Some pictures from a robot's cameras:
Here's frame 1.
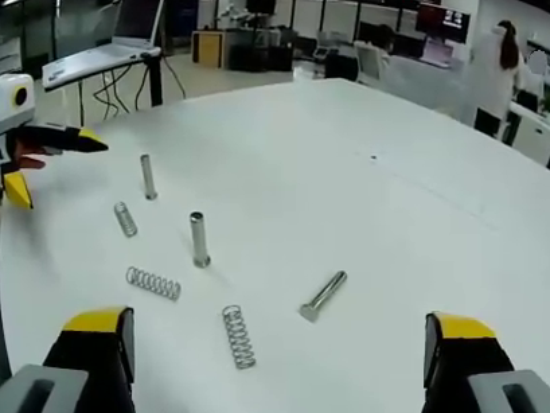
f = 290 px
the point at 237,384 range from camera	17.5 centimeters.
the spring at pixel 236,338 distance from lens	20.6 centimeters.
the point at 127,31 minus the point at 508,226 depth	21.3 centimeters.
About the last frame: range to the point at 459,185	44.0 centimeters.
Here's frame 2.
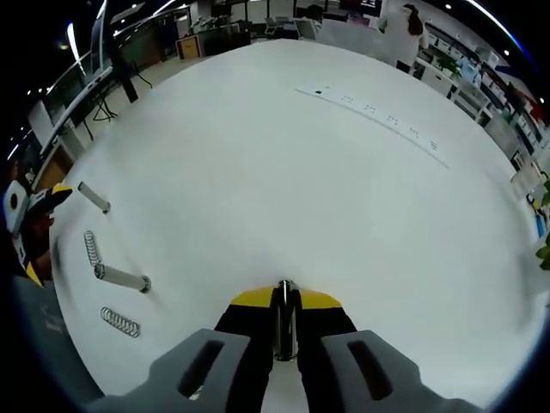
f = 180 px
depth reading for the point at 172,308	11.4 centimeters.
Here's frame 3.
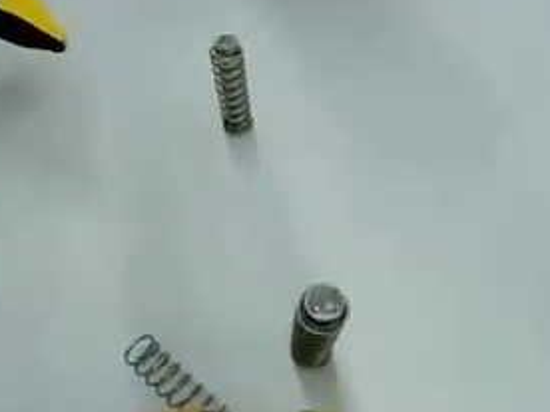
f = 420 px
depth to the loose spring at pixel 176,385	15.3 centimeters.
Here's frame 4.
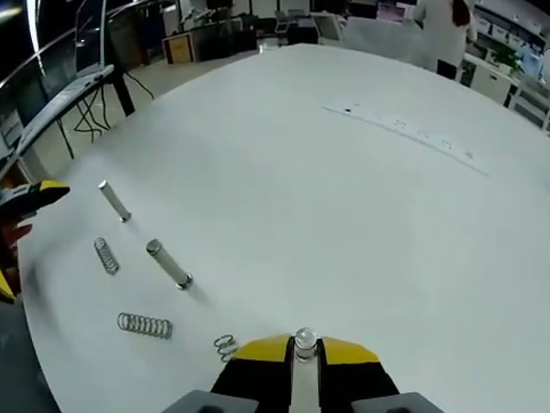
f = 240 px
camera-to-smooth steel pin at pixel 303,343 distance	11.2 centimeters.
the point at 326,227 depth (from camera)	21.9 centimeters.
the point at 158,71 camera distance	429.1 centimeters.
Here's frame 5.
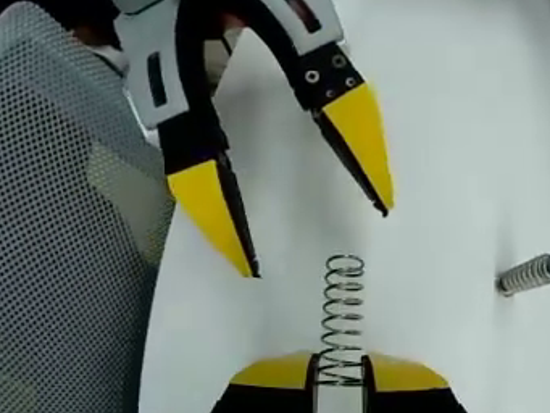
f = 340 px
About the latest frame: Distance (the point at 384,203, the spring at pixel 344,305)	8.5 centimeters.
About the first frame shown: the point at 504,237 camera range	32.6 centimeters.
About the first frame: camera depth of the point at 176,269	25.5 centimeters.
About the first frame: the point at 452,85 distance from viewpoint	99.6 centimeters.
